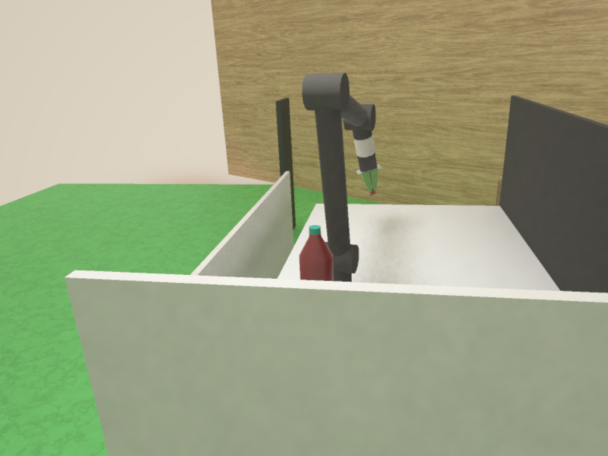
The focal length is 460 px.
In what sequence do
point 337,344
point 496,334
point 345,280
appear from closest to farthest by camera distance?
1. point 496,334
2. point 337,344
3. point 345,280

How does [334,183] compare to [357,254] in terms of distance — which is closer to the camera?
[334,183]

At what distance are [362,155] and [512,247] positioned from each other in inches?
27.05

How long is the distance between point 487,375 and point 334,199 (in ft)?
2.591

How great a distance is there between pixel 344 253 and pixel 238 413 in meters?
0.796

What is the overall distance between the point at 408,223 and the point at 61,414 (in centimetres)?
179.2

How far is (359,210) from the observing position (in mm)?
2269

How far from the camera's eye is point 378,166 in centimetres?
169.2

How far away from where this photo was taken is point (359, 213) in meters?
2.213

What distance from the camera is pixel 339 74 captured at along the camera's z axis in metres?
1.093

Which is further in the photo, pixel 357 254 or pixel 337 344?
pixel 357 254

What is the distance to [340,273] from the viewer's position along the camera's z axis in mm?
1367

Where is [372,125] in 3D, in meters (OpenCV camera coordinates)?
(0.232, -0.349, 1.568)

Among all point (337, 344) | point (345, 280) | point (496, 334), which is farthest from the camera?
point (345, 280)

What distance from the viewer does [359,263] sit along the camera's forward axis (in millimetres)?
1682

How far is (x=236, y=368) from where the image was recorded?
562 millimetres

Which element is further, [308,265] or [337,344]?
[308,265]

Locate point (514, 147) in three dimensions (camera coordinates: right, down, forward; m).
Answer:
(0.912, -0.350, 1.987)

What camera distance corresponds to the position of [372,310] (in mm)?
501

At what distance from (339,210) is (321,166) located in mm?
133

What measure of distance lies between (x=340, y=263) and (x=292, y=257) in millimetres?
445

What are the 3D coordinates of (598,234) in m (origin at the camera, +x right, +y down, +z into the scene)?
(0.754, 0.017, 1.177)

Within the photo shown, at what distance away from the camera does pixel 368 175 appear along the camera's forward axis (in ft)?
5.578
